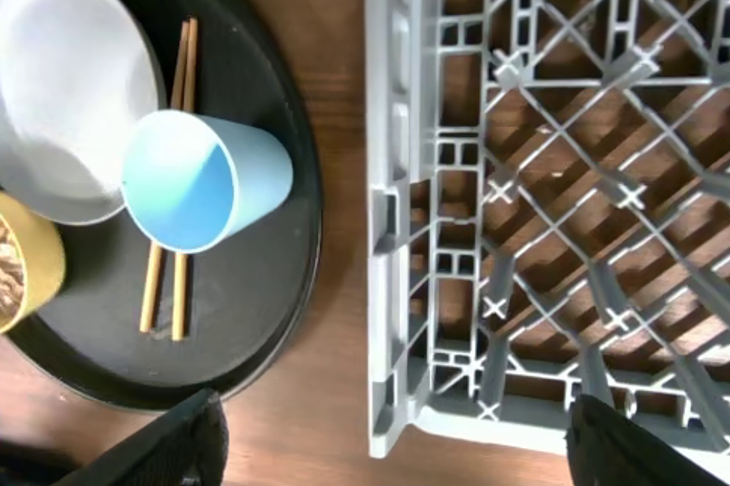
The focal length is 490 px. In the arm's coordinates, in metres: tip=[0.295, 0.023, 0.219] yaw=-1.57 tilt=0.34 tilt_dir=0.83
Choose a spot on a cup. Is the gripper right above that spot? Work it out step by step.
Cup: pixel (208, 172)
Going straight down, the gripper lands at: (487, 227)
Gap right in the image ≈ -0.179 m
Gap up in the image ≈ 0.031 m
Image right, in the arm's axes = (cos(yaw), sin(yaw)) = (cos(-1.57), sin(-1.57)) = (0.001, -1.000)
Image up, in the arm's axes = (-sin(yaw), cos(yaw)) = (1.000, 0.001)
Move = gap right × image right + gap up × image up = -0.179 × (0.001, -1.000) + 0.031 × (1.000, 0.001) = (0.031, 0.179) m
Target = tip + move = (0.295, 0.023) + (0.031, 0.179) = (0.326, 0.202) m
Length of the move = √(0.031² + 0.179²) = 0.182 m
Lined up (within 0.02 m)? 0.182 ≥ 0.02, so no
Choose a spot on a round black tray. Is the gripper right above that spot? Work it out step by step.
Round black tray: pixel (138, 370)
Going straight down, the gripper lands at: (487, 227)
Gap right in the image ≈ -0.291 m
Gap up in the image ≈ -0.143 m
Image right, in the arm's axes = (cos(yaw), sin(yaw)) = (cos(-1.57), sin(-1.57)) = (0.001, -1.000)
Image up, in the arm's axes = (-sin(yaw), cos(yaw)) = (1.000, 0.001)
Move = gap right × image right + gap up × image up = -0.291 × (0.001, -1.000) + (-0.143) × (1.000, 0.001) = (-0.143, 0.291) m
Target = tip + move = (0.295, 0.023) + (-0.143, 0.291) = (0.152, 0.314) m
Length of the move = √((-0.143)² + 0.291²) = 0.324 m
Lined up (within 0.02 m)? 0.324 ≥ 0.02, so no
